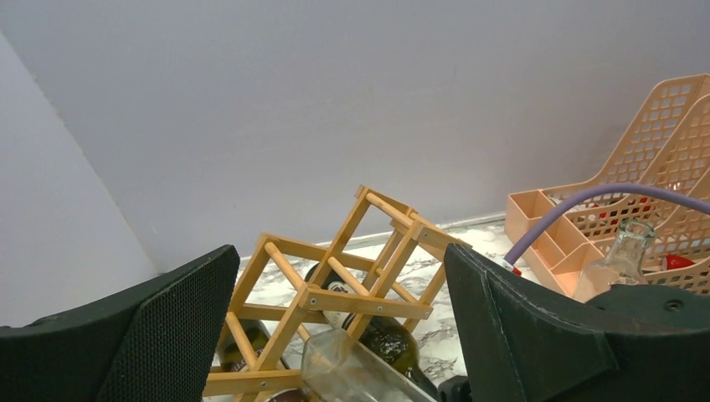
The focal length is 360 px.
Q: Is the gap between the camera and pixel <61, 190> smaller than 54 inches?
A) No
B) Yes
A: B
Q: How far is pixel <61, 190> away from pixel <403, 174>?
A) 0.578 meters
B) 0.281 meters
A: A
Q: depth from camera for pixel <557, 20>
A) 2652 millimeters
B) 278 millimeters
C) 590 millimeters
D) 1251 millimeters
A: C
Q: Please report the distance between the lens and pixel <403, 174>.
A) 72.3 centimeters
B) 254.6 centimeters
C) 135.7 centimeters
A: A
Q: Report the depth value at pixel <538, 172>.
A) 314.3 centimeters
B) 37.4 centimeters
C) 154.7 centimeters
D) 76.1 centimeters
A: D
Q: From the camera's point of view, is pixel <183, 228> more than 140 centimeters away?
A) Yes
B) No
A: B
